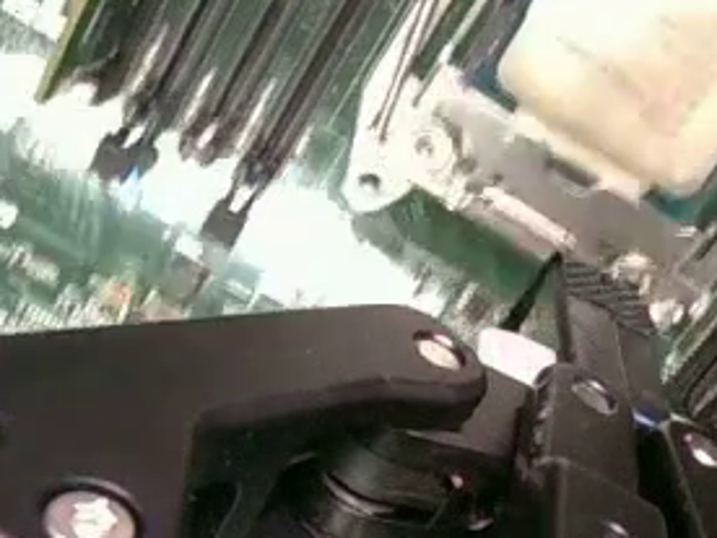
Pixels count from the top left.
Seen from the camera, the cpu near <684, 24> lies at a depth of 175 millimetres.
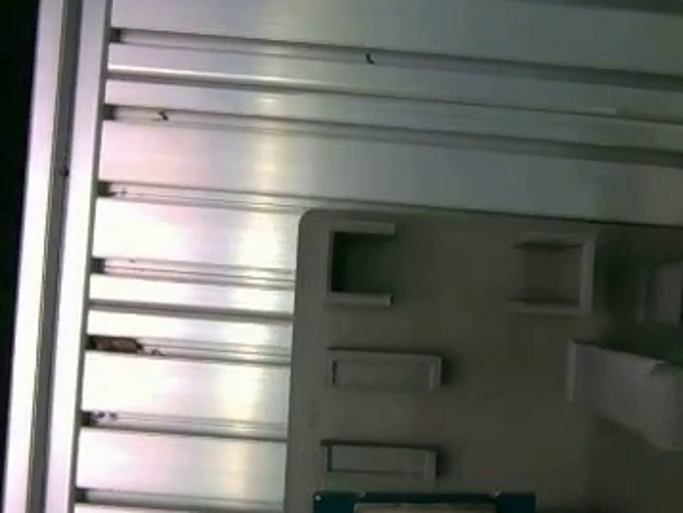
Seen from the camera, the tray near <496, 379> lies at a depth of 380 millimetres.
